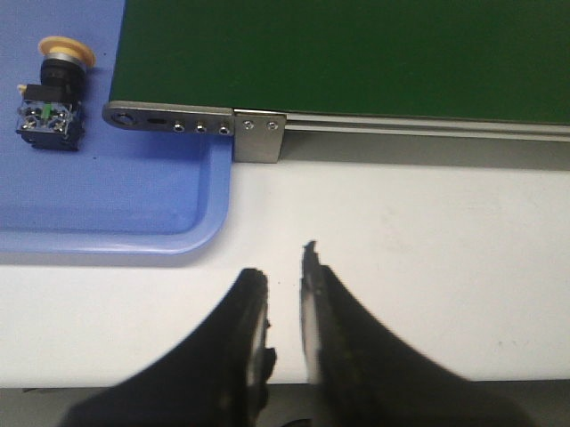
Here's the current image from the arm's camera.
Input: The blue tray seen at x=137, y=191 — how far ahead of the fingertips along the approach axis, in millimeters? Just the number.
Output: 193
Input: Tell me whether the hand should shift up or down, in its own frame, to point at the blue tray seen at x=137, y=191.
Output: down
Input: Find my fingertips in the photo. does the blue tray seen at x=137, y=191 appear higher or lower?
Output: higher
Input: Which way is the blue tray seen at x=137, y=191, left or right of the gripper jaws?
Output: left
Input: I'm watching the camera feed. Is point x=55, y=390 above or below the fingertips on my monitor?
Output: below
